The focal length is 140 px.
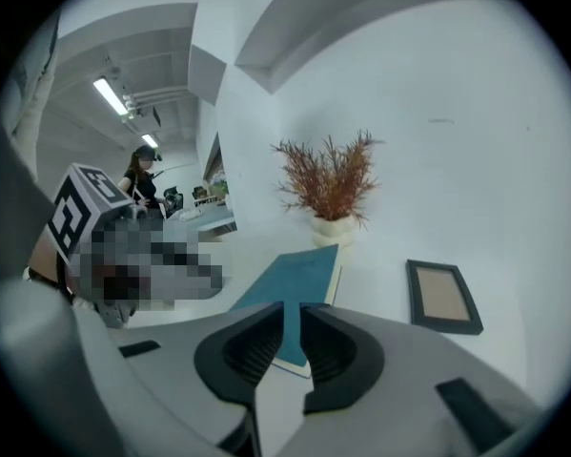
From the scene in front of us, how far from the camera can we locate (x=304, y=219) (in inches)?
22.81

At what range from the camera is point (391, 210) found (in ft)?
0.966

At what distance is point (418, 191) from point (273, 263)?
35.4 centimetres

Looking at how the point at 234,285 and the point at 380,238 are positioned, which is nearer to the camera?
the point at 234,285

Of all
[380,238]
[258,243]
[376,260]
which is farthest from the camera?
[258,243]

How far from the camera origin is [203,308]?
0.229 m

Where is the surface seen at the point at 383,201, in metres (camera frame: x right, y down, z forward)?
(0.237, -0.067, 0.305)

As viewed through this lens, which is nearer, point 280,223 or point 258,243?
point 258,243

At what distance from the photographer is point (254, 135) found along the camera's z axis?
0.538 metres

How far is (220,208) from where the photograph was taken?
1317mm

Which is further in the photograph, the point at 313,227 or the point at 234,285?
the point at 313,227

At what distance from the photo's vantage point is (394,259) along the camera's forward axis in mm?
262

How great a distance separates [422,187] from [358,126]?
21.0 cm

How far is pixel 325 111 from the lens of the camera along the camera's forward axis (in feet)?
1.149

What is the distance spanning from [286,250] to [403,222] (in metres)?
0.300

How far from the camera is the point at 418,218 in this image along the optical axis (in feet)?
0.802

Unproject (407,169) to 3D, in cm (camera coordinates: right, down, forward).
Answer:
(25.6, -12.8, 23.6)

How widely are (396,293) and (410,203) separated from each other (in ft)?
0.647

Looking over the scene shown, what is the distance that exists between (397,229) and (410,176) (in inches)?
5.03

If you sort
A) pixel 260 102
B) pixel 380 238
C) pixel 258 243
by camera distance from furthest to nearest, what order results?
pixel 260 102 > pixel 258 243 > pixel 380 238

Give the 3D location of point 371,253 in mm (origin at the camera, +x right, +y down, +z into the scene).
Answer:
(200, 57, 302)

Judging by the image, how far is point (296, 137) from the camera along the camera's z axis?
49.1 centimetres

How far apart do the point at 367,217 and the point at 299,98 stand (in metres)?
0.460
